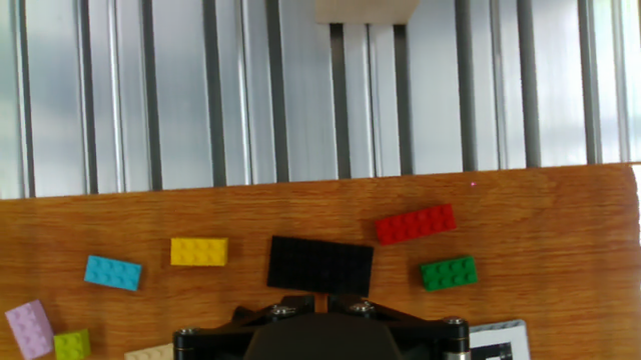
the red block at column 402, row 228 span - 4.8 centimetres
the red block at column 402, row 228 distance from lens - 27.6 centimetres
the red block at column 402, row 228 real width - 1.6 centimetres
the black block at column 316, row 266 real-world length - 6.3 centimetres
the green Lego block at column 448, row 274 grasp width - 1.7 centimetres
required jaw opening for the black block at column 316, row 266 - 3.1 centimetres
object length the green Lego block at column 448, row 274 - 3.2 centimetres
